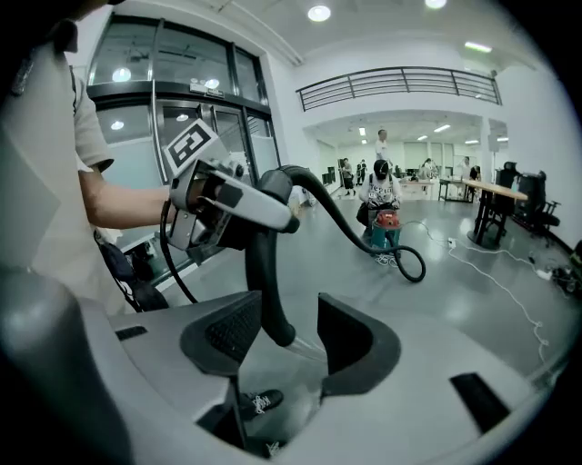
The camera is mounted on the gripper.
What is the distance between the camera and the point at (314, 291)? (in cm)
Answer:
Approximately 118.2 cm.
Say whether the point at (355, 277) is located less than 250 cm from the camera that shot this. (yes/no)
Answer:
Yes
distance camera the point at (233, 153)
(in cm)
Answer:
225.8 cm.
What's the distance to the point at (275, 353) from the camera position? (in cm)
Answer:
71.2 cm, roughly.
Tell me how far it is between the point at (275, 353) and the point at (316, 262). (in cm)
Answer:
The distance is about 105.3 cm.
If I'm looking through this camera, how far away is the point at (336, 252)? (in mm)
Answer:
The camera is 1657 mm from the point at (336, 252).
